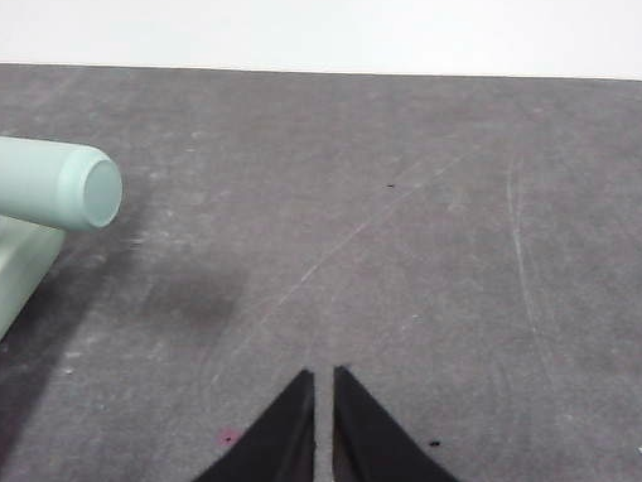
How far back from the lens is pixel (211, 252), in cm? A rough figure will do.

The depth is 37 cm.

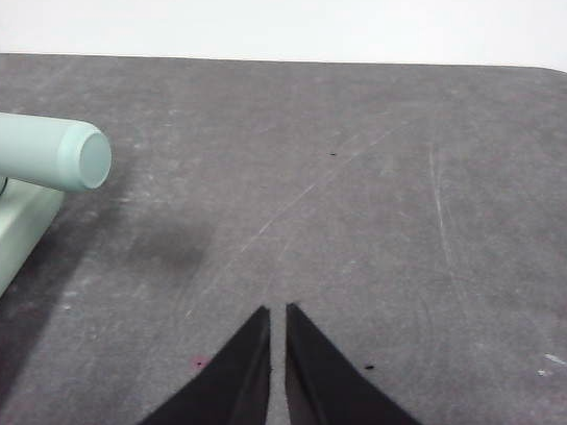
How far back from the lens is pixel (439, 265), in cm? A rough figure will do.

The depth is 33 cm.

